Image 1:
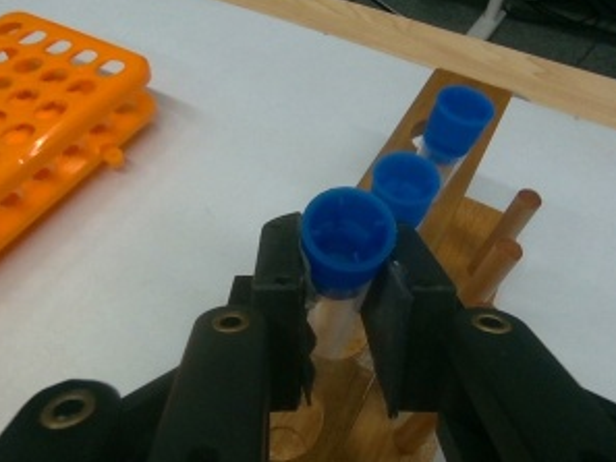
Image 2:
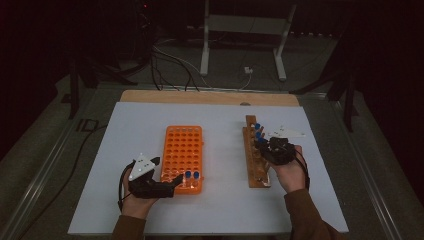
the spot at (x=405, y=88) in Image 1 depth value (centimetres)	33.5
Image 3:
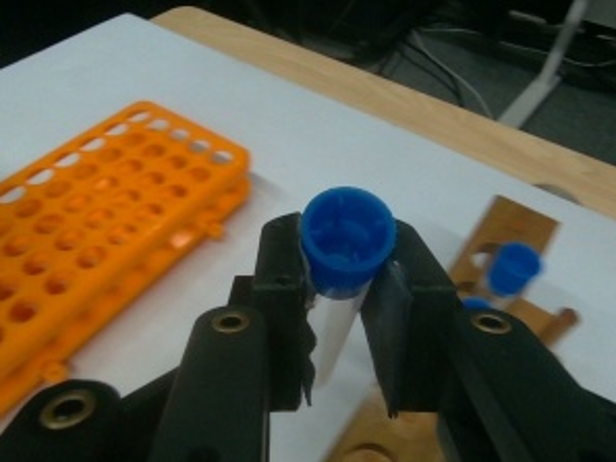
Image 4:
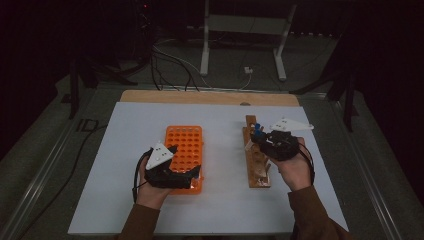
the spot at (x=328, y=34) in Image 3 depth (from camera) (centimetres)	157.5
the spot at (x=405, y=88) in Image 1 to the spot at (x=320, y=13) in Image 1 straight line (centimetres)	15.7
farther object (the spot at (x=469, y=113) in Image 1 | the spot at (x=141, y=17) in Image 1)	spot at (x=141, y=17) in Image 1
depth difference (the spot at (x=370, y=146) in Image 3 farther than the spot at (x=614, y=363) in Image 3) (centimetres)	12.9
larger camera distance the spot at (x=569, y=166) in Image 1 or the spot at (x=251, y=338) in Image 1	spot at (x=569, y=166) in Image 1
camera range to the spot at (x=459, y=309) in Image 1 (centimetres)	7.6
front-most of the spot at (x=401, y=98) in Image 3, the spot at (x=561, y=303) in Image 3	spot at (x=561, y=303) in Image 3
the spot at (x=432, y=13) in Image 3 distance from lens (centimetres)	194.3
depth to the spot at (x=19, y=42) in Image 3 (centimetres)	93.4
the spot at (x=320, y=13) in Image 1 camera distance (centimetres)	43.5
